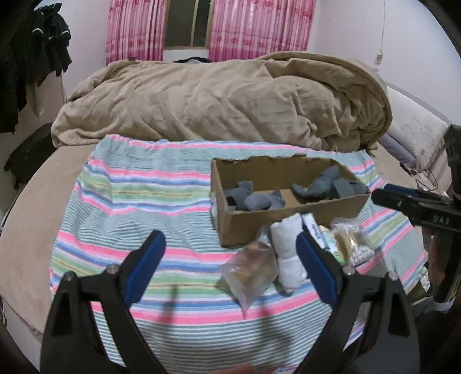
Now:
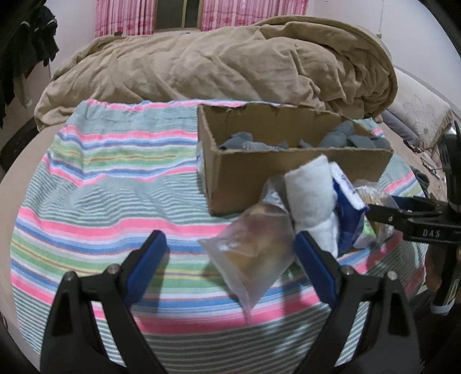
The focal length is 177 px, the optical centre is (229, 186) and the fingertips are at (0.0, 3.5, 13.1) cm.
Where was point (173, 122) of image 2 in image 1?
[189, 164]
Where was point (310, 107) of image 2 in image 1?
[302, 156]
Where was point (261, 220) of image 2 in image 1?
[256, 252]
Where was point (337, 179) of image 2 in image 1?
[308, 228]
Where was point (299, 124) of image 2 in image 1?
[292, 170]
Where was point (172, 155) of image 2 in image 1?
[189, 194]
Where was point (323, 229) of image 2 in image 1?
[294, 260]
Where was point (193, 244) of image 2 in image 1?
[210, 266]
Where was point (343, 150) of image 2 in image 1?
[319, 203]
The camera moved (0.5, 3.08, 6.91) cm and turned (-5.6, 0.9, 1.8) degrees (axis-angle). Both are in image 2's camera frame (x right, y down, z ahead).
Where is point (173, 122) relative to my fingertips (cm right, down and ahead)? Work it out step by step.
In image 1: (189, 164)
Lens distortion: too large to triangulate
Depth by eye ~ 27.1 cm
Right of the camera ~ -9.3 cm
Down from the camera ~ -10.6 cm
Offset = (right, down, depth) - fingertips = (-9.3, -10.6, 27.1) - (0.0, 3.5, 13.1) = (-9.3, -14.1, 14.0) cm
Would closing now pinch that exact spot? no
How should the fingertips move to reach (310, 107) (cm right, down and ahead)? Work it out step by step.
In image 1: (302, 156)
Lens distortion: too large to triangulate
Depth by eye ~ 23.3 cm
Right of the camera ~ 12.4 cm
Down from the camera ~ -12.1 cm
Offset = (right, down, depth) - fingertips = (12.4, -12.1, 23.3) - (0.0, 3.5, 13.1) = (12.4, -15.6, 10.2) cm
Would closing now pinch that exact spot? no
